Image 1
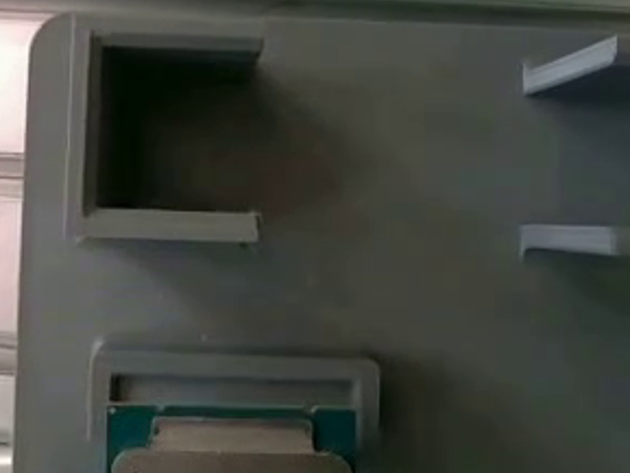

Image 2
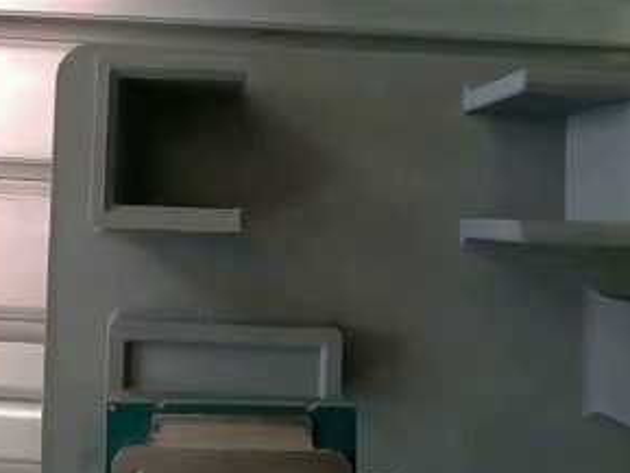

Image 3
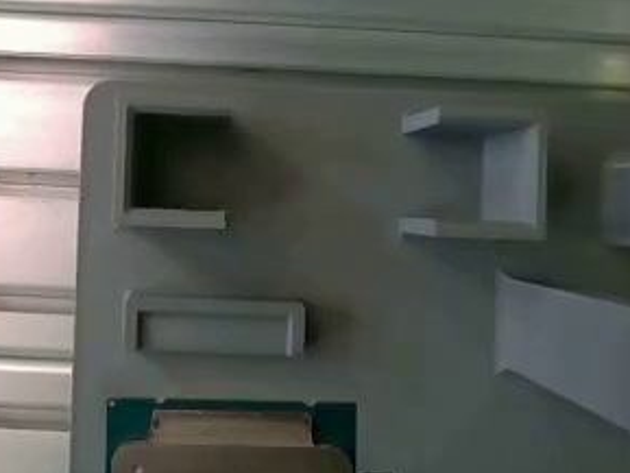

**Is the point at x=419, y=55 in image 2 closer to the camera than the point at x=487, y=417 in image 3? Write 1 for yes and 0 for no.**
1

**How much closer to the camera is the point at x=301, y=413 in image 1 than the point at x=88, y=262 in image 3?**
11.4 cm

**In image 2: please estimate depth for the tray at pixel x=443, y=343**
Roughly 23.6 cm

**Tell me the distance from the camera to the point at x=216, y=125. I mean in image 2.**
Roughly 22.4 cm

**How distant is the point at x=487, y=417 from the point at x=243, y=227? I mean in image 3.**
Roughly 10.4 cm

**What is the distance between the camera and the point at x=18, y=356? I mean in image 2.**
Roughly 22.6 cm

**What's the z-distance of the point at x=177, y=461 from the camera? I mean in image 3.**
Roughly 15.3 cm

